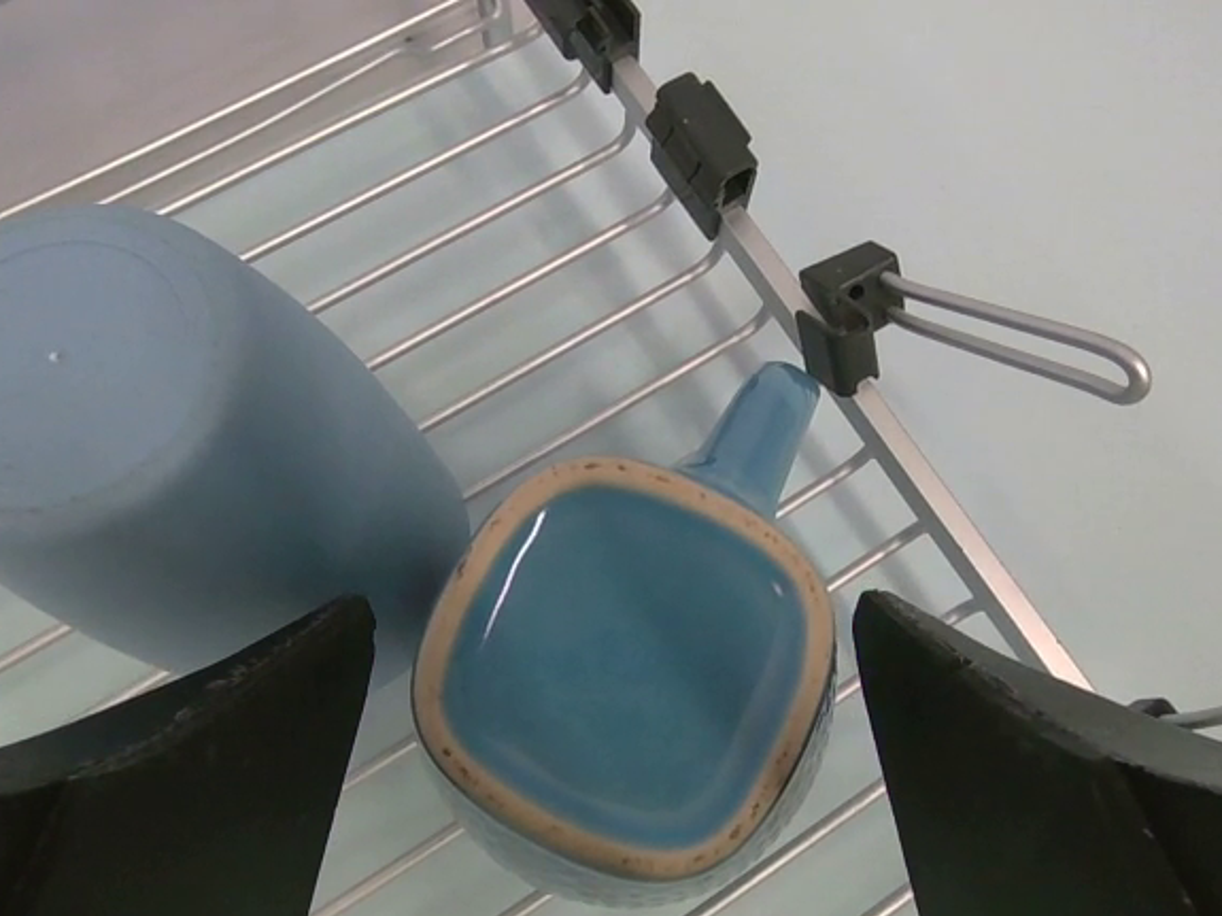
**Which is the closer of the two, the dish rack or the blue handled mug at pixel (625, 674)?**
The blue handled mug.

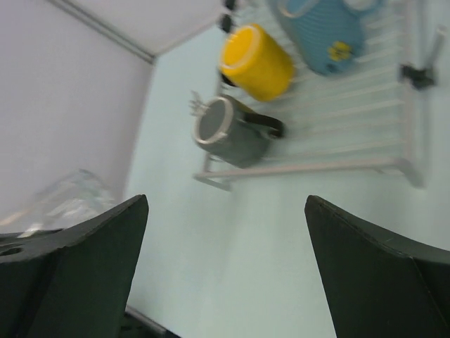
**Which is the closer of the two, the blue mug at pixel (325, 29) or the dish rack?**
The blue mug.

